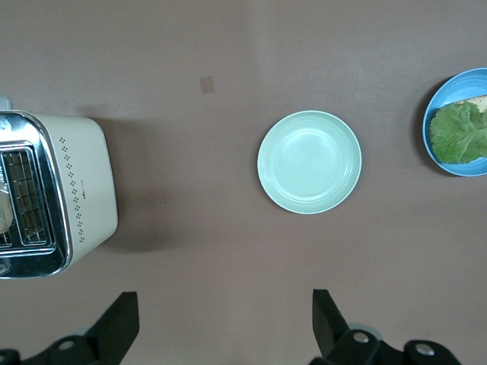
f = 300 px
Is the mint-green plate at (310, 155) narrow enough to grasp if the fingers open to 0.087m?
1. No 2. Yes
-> 1
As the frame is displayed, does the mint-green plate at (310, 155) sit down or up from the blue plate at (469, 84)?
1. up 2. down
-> 2
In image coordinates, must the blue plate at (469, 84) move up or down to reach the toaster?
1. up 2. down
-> 2
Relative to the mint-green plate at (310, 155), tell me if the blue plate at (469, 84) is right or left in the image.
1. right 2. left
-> 1
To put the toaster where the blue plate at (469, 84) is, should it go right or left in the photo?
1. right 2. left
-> 1
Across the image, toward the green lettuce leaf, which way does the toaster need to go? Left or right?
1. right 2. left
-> 1
